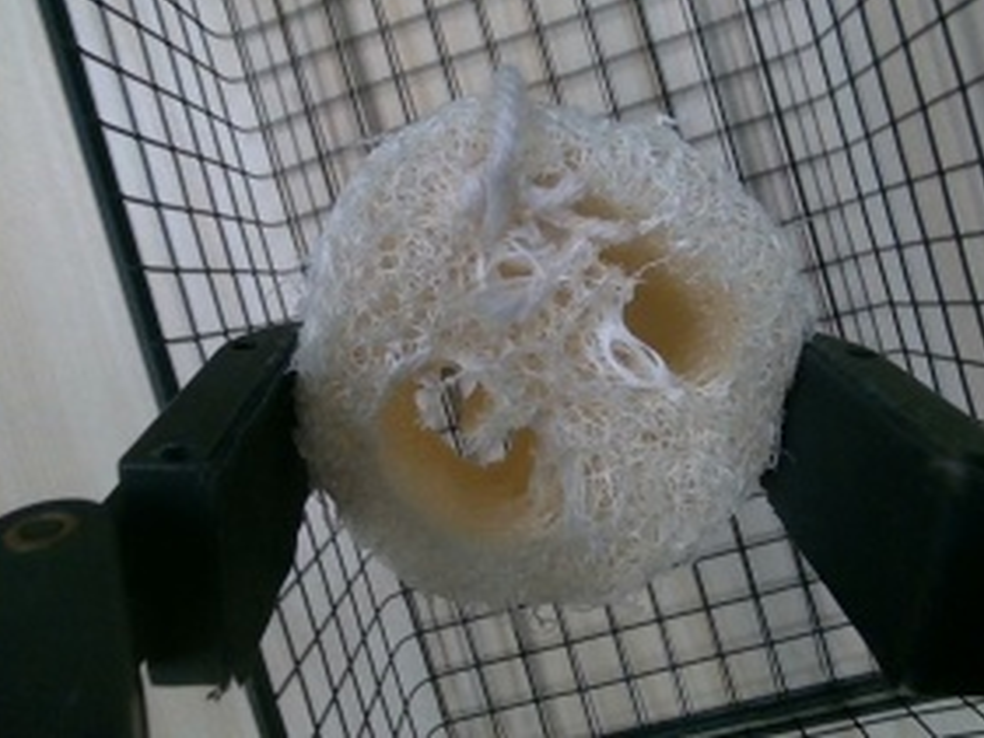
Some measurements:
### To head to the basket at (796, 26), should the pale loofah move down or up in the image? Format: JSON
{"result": "up"}

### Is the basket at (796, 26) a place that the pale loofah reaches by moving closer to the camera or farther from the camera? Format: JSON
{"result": "farther"}

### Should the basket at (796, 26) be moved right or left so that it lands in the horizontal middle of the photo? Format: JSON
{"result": "left"}

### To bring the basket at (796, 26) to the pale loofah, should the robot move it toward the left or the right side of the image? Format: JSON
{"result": "left"}

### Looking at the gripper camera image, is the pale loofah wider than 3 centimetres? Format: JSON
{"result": true}

